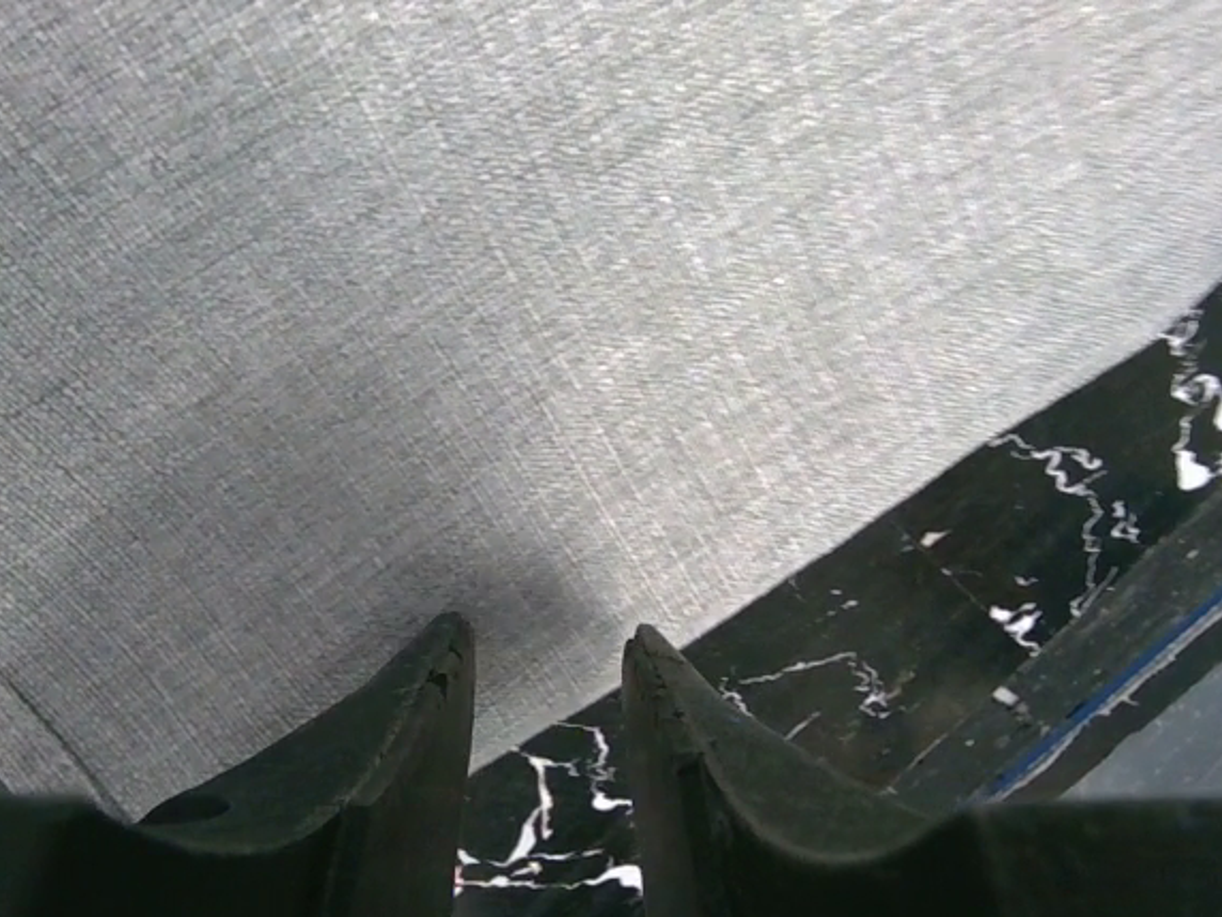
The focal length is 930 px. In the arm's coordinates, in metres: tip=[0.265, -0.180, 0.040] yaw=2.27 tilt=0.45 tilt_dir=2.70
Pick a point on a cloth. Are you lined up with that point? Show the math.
Cloth: pixel (251, 330)
Going straight down, the gripper lands at: (486, 536)
Gap right in the picture ~ -0.032 m
Gap up in the picture ~ 0.049 m
Picture right, in the arm's axes = (cos(yaw), sin(yaw)) = (cos(2.27), sin(2.27)) = (-0.644, 0.765)
Picture up, in the arm's axes = (-sin(yaw), cos(yaw)) = (-0.765, -0.644)
Move = gap right * picture right + gap up * picture up = -0.032 * (-0.644, 0.765) + 0.049 * (-0.765, -0.644) = (-0.017, -0.056) m
Target = tip + move = (0.265, -0.180) + (-0.017, -0.056) = (0.248, -0.236) m
Length of the move = sqrt((-0.017)**2 + (-0.056)**2) = 0.059 m
Lined up (within 0.02 m)? 0.059 >= 0.02, so no
